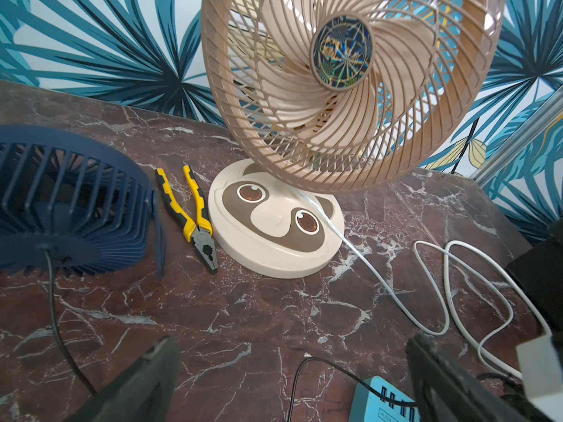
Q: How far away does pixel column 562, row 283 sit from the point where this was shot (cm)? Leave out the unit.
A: 38.0
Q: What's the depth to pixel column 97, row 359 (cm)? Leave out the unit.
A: 21.8
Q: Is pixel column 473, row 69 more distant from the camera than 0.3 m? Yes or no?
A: no
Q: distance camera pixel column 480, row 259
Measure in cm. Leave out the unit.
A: 46.4
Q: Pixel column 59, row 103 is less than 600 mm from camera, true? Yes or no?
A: yes
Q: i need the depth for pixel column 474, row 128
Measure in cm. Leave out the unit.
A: 62.5
